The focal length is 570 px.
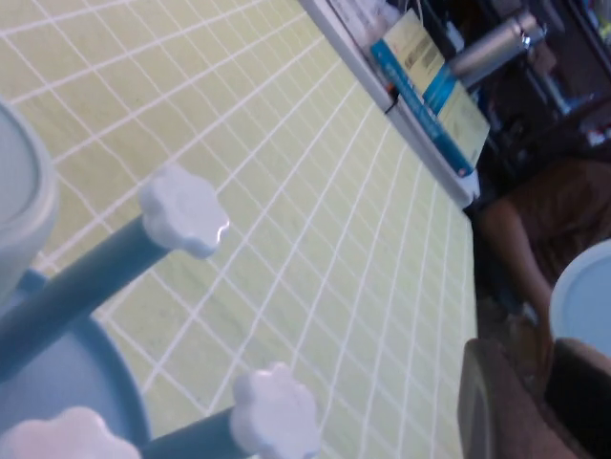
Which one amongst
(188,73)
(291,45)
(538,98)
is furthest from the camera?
(538,98)

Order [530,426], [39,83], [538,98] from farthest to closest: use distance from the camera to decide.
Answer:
[538,98] > [39,83] > [530,426]

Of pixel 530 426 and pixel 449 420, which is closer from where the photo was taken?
pixel 530 426

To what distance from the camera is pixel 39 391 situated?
0.25 metres

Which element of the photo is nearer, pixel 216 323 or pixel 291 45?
pixel 216 323

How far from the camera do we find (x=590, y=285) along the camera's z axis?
279 millimetres

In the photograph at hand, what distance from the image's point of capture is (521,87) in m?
2.23

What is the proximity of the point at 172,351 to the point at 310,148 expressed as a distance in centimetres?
31.8

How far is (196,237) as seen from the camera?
0.564 ft

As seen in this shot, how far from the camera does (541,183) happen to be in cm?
137.5

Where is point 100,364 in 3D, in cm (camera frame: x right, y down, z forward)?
(-9.6, 6.1, 27.7)

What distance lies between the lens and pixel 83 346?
0.28m

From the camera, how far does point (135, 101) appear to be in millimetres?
406

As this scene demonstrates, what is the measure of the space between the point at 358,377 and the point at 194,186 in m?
0.30

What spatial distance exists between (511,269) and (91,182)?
3.589 ft

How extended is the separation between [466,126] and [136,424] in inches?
32.63

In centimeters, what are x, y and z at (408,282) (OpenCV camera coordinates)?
(11.1, 4.8, 60.2)

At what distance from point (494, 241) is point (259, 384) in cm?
120.3

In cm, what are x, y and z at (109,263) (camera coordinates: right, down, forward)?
(-6.4, 0.9, 19.3)

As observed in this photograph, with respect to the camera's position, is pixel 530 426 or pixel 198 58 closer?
pixel 530 426

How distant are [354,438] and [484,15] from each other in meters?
2.02

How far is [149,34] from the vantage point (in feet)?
1.50

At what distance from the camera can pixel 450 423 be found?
51.4cm
